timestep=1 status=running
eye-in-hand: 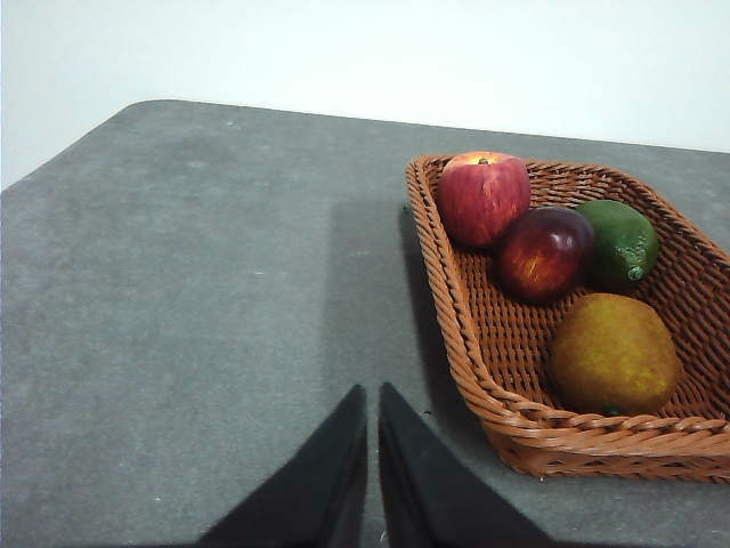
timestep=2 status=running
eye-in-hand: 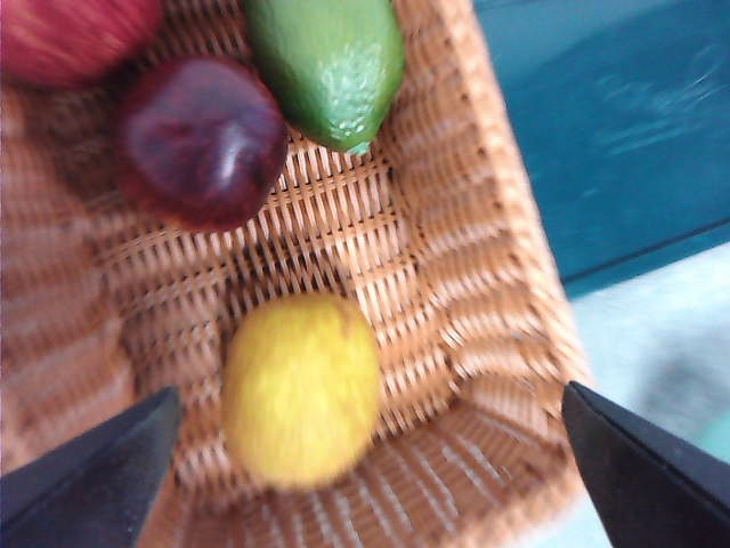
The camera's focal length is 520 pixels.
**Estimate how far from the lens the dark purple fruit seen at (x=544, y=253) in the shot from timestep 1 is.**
32.4 centimetres from the camera.

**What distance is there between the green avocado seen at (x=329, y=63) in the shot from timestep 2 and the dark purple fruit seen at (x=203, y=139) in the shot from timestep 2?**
Roughly 5.3 centimetres.

